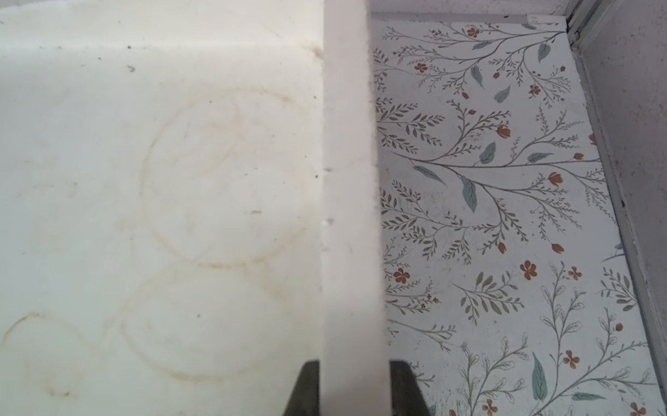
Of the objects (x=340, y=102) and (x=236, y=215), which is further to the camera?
(x=236, y=215)

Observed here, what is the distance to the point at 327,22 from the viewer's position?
0.114 m

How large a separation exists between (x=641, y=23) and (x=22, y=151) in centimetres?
57.2

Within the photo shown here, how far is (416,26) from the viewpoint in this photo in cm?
47.6

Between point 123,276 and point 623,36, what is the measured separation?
0.570 metres

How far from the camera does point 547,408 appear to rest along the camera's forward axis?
0.324 metres

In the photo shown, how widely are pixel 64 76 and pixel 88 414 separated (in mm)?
119

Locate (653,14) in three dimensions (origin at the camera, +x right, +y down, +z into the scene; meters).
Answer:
(0.365, -0.205, 0.376)

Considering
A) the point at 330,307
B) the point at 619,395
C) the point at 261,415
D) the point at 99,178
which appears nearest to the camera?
the point at 330,307

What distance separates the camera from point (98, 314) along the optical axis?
125 mm

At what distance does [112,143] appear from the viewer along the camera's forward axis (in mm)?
142

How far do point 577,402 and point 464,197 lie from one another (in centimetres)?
19.9

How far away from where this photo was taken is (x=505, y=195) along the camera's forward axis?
15.36 inches

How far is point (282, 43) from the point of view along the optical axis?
142 millimetres

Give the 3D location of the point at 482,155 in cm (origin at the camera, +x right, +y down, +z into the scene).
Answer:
(17.3, -5.8, 40.8)

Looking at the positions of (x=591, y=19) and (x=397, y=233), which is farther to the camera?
(x=591, y=19)

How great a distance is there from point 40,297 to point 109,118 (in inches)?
2.46

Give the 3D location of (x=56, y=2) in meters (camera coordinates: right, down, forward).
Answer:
(-0.107, -0.075, 0.143)

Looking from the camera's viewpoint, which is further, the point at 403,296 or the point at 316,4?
the point at 403,296

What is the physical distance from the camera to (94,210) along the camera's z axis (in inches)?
5.33

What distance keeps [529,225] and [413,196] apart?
4.92 inches

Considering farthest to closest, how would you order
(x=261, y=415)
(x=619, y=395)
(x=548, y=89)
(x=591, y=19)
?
(x=591, y=19) → (x=548, y=89) → (x=619, y=395) → (x=261, y=415)

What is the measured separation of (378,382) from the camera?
0.276 ft
